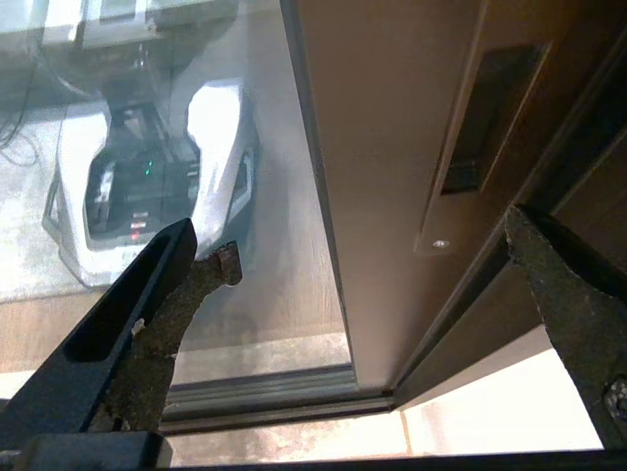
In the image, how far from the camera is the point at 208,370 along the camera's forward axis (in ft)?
3.81

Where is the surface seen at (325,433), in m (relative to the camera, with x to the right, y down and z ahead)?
(0.032, 0.503, 1.075)

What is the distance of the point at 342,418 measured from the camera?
42.65 inches

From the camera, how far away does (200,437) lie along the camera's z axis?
1.10 meters

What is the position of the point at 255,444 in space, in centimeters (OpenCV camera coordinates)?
(-14.6, 53.2, 107.9)

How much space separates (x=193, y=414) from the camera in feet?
3.68

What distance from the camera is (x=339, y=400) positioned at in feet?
3.58

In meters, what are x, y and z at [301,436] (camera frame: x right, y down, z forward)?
(-0.030, 0.510, 1.077)

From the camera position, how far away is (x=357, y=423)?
1.08 metres

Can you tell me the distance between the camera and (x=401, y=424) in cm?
106.2

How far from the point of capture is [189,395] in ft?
3.74

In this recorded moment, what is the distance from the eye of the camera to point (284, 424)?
1.09m
